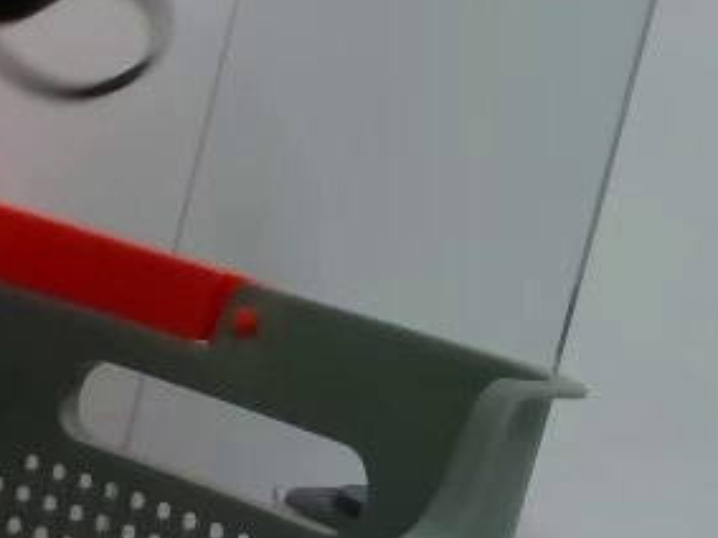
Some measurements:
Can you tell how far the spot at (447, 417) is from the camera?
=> Somewhere near 41.6 cm.
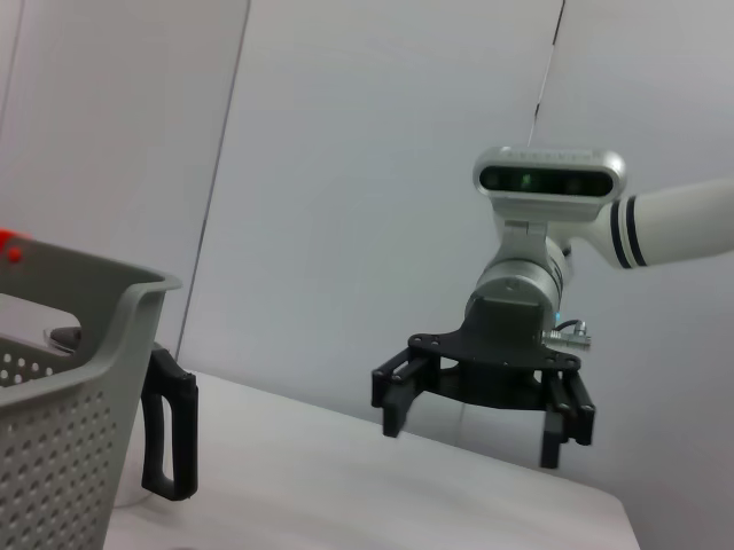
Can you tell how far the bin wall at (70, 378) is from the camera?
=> Somewhere near 28.7 cm.
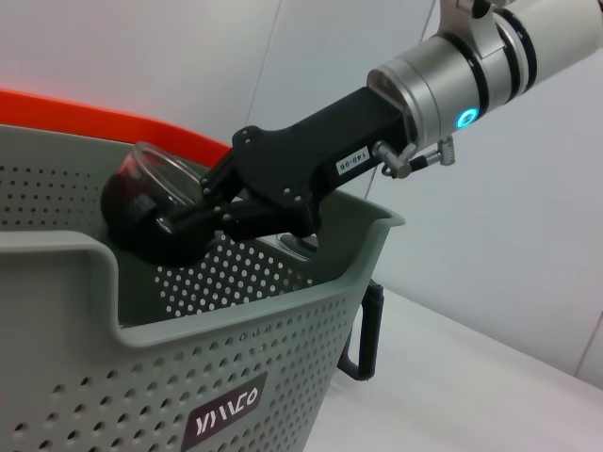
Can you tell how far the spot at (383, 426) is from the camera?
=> Somewhere near 51.2 cm.
